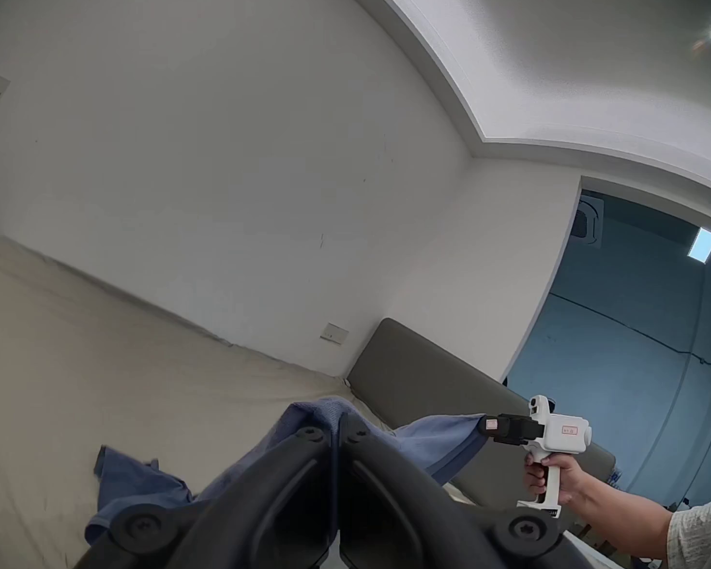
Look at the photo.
Query: What's the depth of the surface at x=520, y=293 in this frame in centimetres?
Result: 125 cm
Query: The surface at x=355, y=263 is how far from the camera in centimetres?
Result: 149 cm
Query: If I'm looking through this camera, how far away is the surface at x=133, y=261 in centimetres?
Result: 85 cm
